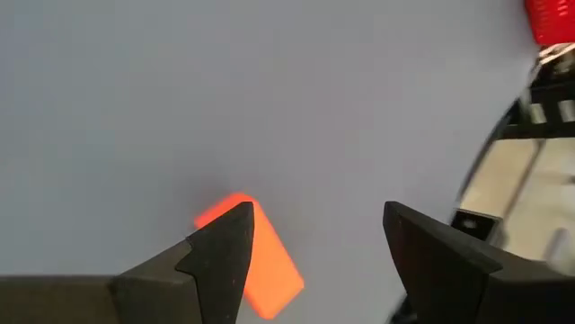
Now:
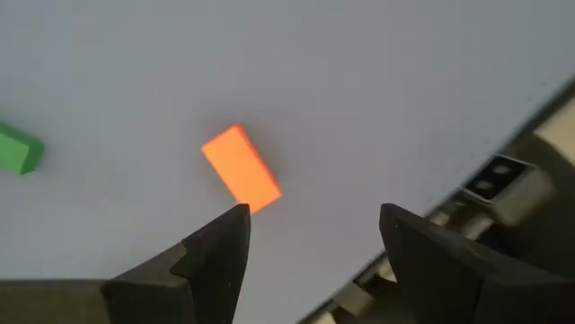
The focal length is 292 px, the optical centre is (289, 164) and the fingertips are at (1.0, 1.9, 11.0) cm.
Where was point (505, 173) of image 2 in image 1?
[475, 227]
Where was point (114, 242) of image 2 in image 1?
out of view
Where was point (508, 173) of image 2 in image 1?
[477, 227]
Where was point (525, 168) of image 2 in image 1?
[493, 221]
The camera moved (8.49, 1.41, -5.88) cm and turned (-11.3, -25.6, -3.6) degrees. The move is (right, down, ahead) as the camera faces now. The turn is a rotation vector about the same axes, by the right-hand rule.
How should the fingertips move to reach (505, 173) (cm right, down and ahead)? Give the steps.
Same point in image 1: (475, 227)
Lens distortion: small
Corrected for the turn = (475, 227) rotated by (11.3, 25.6, 3.6) degrees = (735, 209)
Parallax in x = 735 - 505 = 230 px
Pixels from centre = 735 - 289 = 446 px
Depth = (focal length * move right - pixels from centre * move ahead) / parallax = (292 * 8.49 - 446 * (-5.88)) / 230 = (2479.08 - (-2622.48)) / 230 = 5101.56 / 230 = 22.2 cm
Right of the camera ~ 16.6 cm
Down from the camera ~ 0.6 cm
From the fingertips = (right, down, depth) - fingertips = (16.6, 0.6, 22.2) - (1.0, 1.9, 11.0) = (15.6, -1.3, 11.2) cm
Would the fingertips close on that exact spot? no
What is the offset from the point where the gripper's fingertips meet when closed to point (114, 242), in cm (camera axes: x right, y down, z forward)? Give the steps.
Same point in image 1: out of view, so can't triangulate
Estimated depth ~ 23.0 cm
Right of the camera ~ -14.0 cm
Down from the camera ~ 6.2 cm
From the fingertips = (right, down, depth) - fingertips = (-14.0, 6.2, 23.0) - (1.0, 1.9, 11.0) = (-15.0, 4.3, 12.0) cm
Would the fingertips close on that exact spot? no
